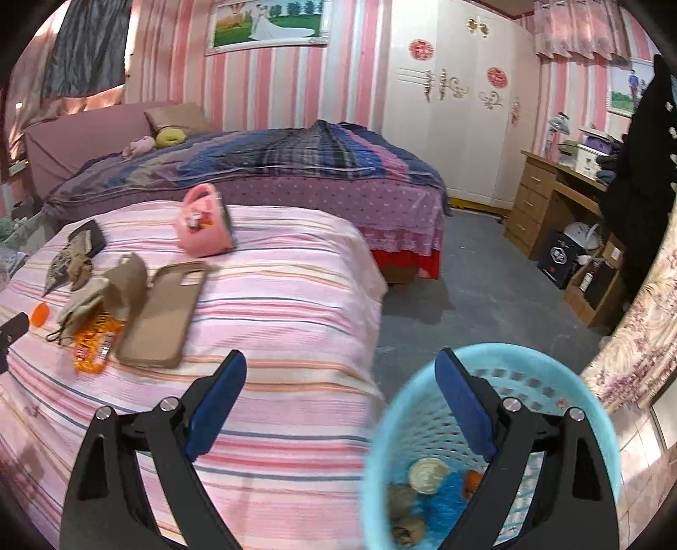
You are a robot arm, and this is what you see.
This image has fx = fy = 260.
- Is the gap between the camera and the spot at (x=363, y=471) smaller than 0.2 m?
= Yes.
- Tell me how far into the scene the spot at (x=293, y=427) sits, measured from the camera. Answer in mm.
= 146
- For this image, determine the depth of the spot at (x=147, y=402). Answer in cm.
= 14.0
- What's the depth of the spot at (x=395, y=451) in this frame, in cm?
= 13.2
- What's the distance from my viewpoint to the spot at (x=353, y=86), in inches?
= 82.3
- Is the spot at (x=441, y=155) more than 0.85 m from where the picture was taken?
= Yes.
